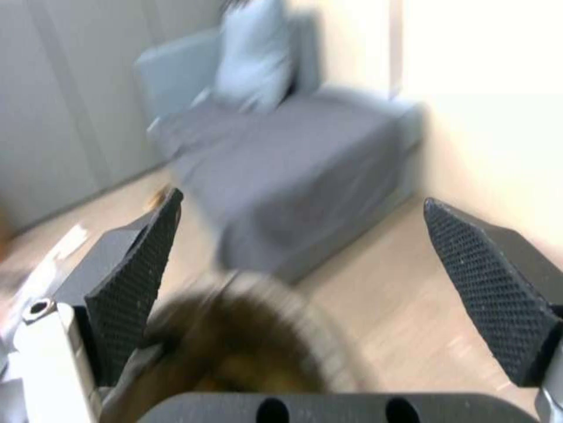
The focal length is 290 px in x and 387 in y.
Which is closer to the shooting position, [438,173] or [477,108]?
[477,108]

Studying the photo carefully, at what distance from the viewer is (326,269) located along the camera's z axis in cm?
94.1

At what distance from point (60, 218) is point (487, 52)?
217.5cm

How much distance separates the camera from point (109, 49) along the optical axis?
168.6 centimetres

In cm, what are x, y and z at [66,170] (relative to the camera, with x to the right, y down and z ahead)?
(-131.2, -19.4, 173.7)

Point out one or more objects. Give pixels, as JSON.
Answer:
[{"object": "blurred trash bin", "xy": [247, 341]}]

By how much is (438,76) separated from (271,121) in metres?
0.596

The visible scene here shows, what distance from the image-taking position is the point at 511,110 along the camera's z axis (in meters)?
0.788

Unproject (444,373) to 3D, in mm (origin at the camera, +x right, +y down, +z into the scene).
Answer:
(359, 265, 630)

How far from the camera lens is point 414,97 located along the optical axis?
102.4 cm

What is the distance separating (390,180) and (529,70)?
0.407 m

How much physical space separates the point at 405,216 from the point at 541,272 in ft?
3.438

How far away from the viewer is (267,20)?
1.224 m

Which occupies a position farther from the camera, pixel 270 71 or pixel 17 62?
pixel 17 62

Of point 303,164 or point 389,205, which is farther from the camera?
point 389,205

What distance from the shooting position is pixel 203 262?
110.8 cm

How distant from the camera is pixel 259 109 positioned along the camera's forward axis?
4.268 ft

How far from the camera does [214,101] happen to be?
1616 millimetres
